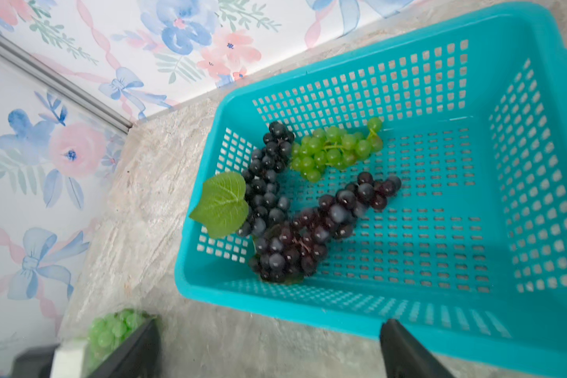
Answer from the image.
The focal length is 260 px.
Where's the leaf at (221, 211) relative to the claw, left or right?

left

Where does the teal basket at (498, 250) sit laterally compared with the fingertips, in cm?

20.3 centimetres right

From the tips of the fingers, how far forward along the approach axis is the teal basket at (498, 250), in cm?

13.4 centimetres

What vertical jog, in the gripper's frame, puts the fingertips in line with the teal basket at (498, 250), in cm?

7.5 centimetres down

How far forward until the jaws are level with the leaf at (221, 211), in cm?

19.4 centimetres

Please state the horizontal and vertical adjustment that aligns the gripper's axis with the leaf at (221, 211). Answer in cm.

7.0 centimetres left; 7.4 centimetres down

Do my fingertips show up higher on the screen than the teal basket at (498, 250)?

no

